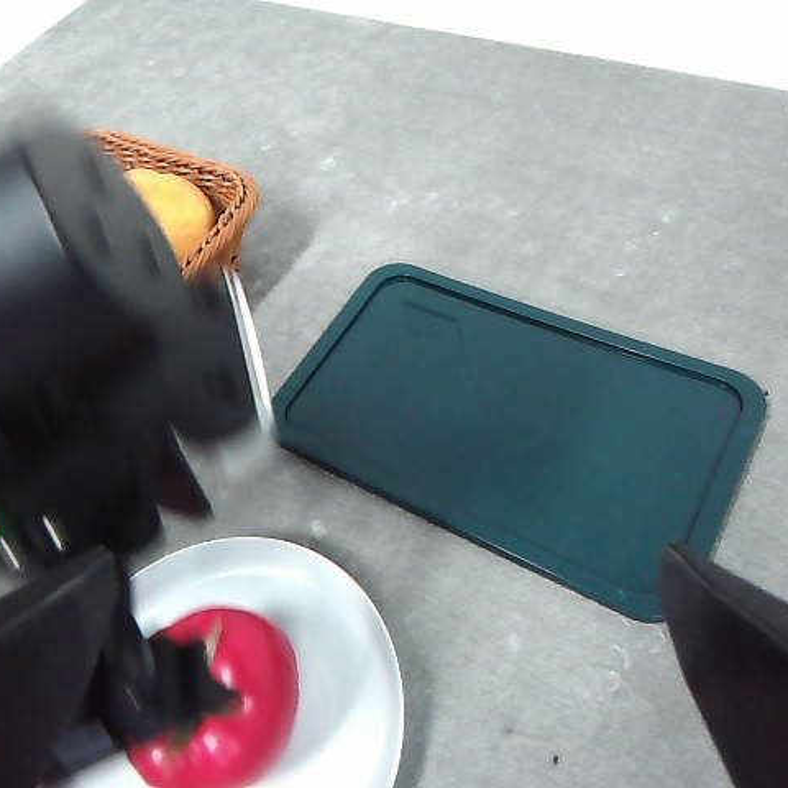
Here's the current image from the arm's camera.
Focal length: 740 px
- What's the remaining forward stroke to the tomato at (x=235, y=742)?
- It's 13.6 centimeters.
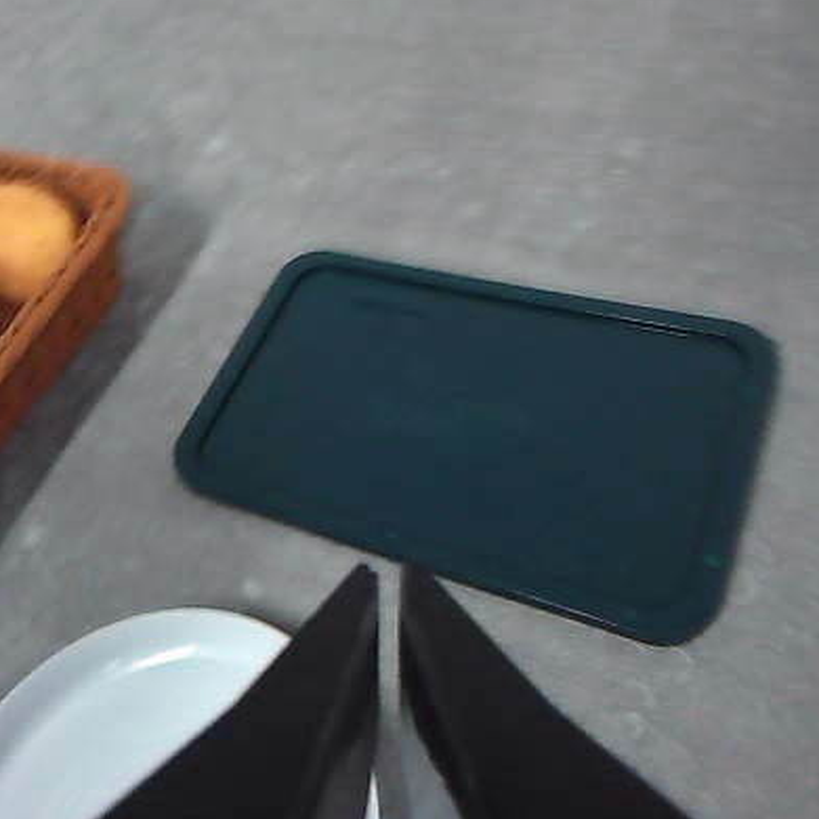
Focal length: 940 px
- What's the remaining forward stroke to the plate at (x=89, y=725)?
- It's 22.0 centimeters.
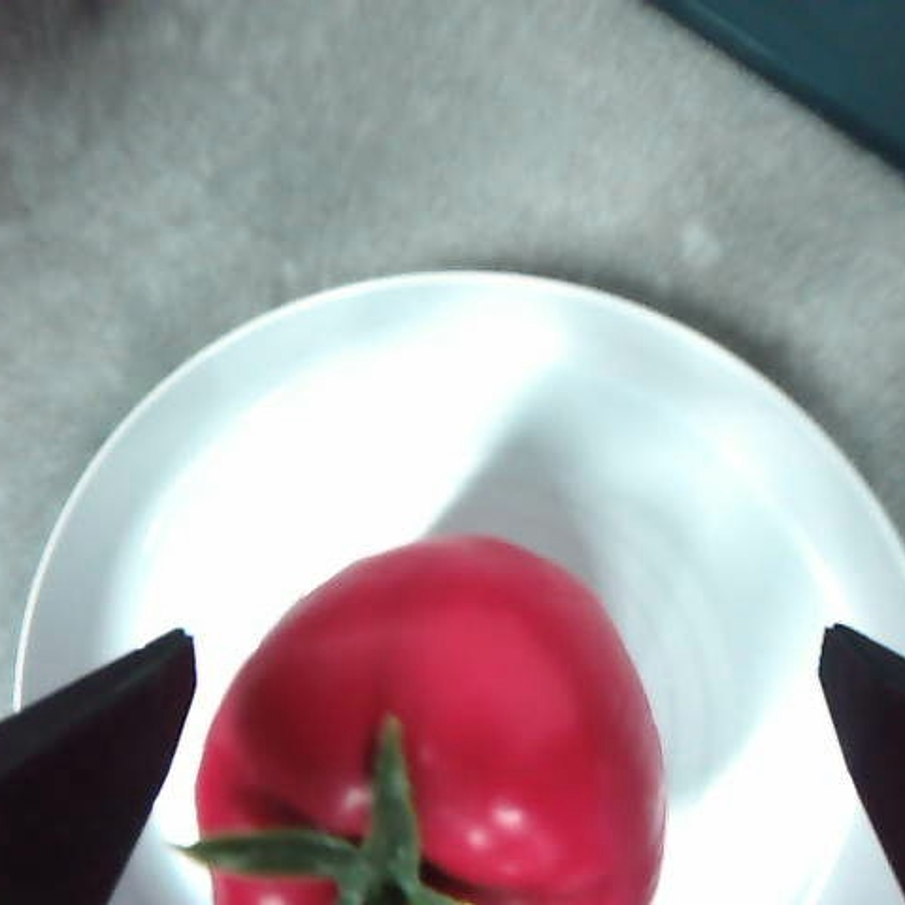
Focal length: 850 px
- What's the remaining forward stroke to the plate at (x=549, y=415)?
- It's 6.2 centimeters.
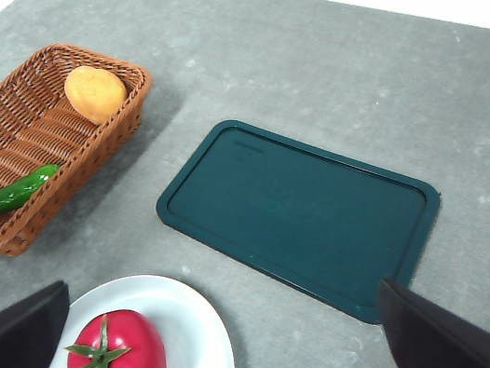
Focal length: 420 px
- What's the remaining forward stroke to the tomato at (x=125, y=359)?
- It's 15.0 centimeters.
